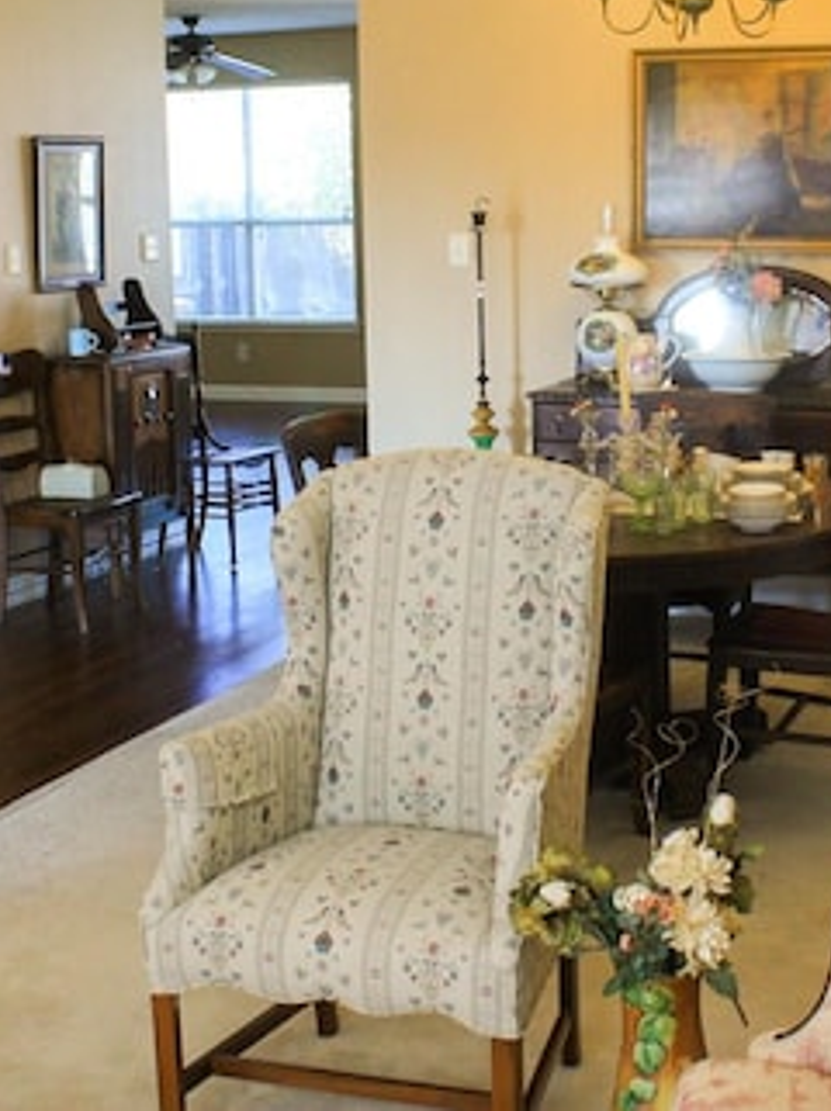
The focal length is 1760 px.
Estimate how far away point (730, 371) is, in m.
5.719
